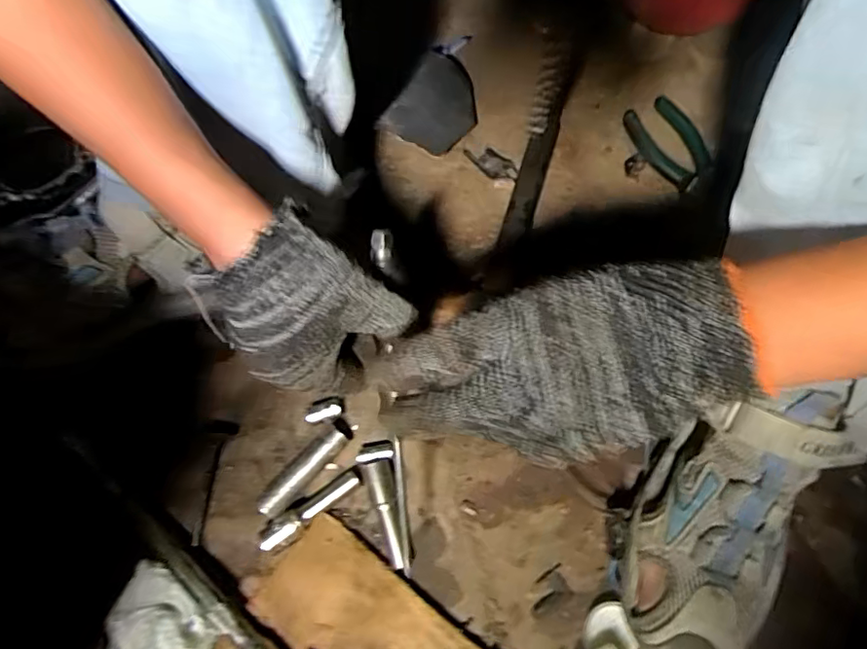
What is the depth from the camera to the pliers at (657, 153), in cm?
53.8
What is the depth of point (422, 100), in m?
0.54
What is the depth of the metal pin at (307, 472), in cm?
42.2
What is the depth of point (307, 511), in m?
0.40
